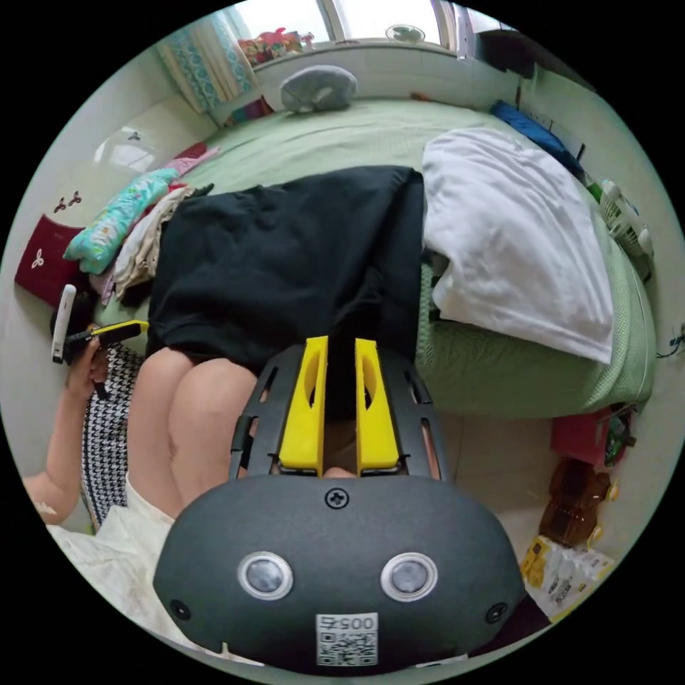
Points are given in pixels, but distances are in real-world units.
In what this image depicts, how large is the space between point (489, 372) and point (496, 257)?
122mm

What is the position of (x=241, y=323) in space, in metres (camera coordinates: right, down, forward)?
(-0.131, -0.030, 0.233)

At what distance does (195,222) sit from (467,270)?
50.9 cm

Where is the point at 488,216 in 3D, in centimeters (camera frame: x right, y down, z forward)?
(13.0, -11.7, 12.7)

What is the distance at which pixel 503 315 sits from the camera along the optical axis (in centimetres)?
14.7

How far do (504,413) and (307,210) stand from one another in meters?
0.406

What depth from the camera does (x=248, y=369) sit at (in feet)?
0.732

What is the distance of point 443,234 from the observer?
0.485ft

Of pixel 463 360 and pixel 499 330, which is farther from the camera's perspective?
pixel 463 360

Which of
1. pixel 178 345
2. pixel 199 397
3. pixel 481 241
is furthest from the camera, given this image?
pixel 178 345

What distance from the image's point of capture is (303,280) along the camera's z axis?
22.7 cm

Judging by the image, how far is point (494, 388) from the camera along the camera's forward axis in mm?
190

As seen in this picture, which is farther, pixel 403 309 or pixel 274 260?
pixel 274 260

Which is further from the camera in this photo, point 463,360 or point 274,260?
point 274,260

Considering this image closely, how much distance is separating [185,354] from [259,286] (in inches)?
5.82

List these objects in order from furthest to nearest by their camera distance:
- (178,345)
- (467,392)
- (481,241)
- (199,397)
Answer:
(178,345)
(467,392)
(199,397)
(481,241)

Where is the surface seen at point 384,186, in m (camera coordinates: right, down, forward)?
(0.060, -0.234, 0.232)

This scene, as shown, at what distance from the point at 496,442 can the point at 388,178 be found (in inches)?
31.27

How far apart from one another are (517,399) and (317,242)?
1.091ft

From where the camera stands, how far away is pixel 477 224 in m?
0.131

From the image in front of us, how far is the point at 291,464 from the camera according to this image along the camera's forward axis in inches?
2.29

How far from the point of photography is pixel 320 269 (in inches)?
8.92

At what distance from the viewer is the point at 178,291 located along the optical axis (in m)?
0.257
